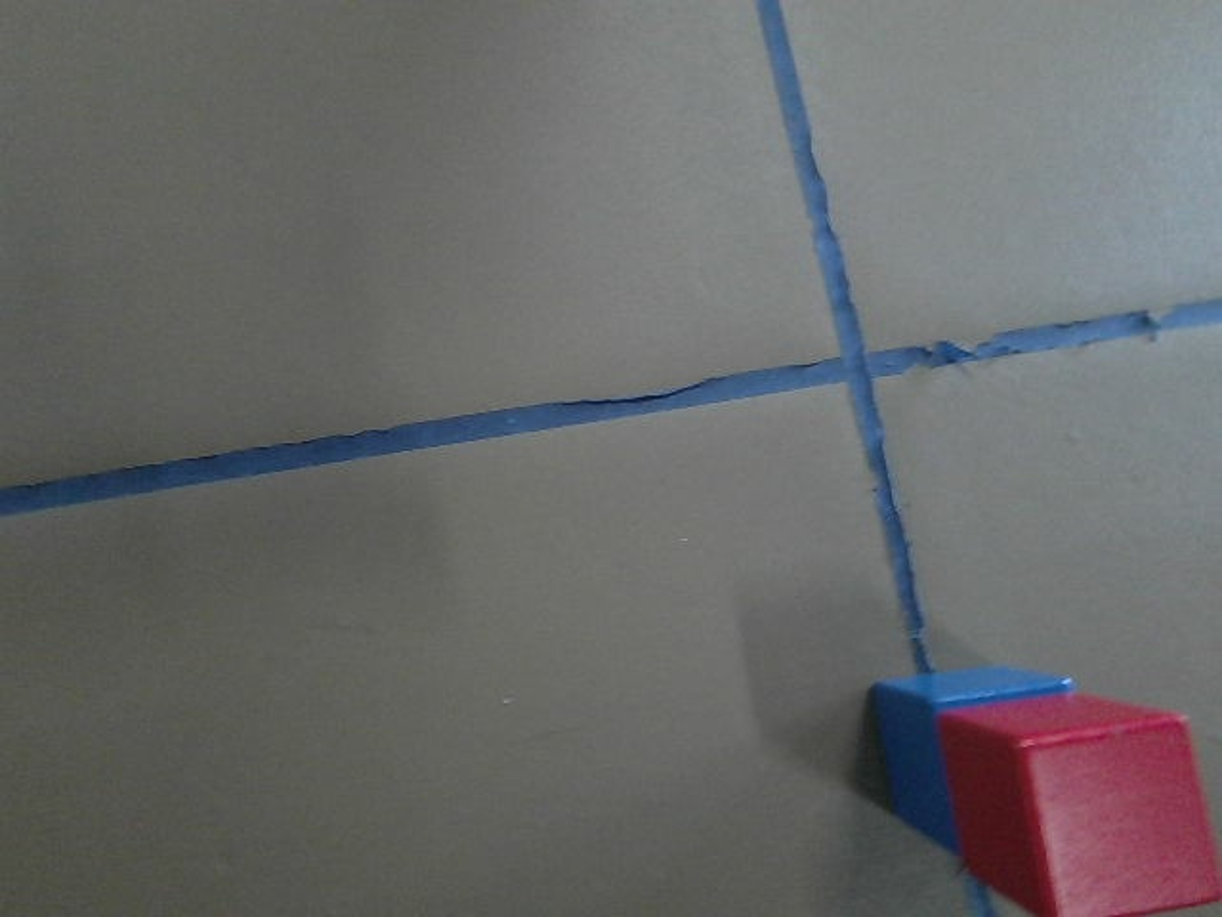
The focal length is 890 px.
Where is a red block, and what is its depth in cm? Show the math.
Location: (1075, 788)
Edges: (959, 828), (1199, 785)
Apparent size = sqrt((1199 - 959)^2 + (828 - 785)^2) = 244 px
Real size: about 6.6 cm
Distance from the camera = focal length * real size / apparent size = 890 * 6.6 / 244 = 24.1 cm
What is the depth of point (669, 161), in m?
0.35
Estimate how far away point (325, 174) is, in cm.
33.9
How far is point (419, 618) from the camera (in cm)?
32.0
